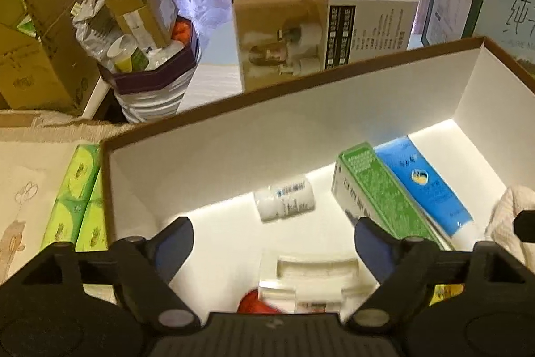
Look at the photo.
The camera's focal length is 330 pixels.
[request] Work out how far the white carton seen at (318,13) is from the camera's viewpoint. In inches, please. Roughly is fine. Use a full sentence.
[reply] The z-distance from the camera to the white carton seen at (318,13) is 12 inches.
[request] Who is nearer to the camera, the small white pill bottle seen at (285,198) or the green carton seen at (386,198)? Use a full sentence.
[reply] Comparing how far the small white pill bottle seen at (285,198) and the green carton seen at (386,198) are from the camera, the nearer is the green carton.
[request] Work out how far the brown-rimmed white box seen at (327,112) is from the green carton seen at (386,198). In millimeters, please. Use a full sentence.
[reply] Going straight from the brown-rimmed white box seen at (327,112) to the green carton seen at (386,198) covers 81 millimeters.
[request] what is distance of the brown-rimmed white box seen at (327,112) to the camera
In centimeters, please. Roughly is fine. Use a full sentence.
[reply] The distance from the camera to the brown-rimmed white box seen at (327,112) is 26 centimeters.
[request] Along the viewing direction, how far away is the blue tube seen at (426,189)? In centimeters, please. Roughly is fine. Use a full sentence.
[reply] The blue tube seen at (426,189) lies at roughly 28 centimeters from the camera.
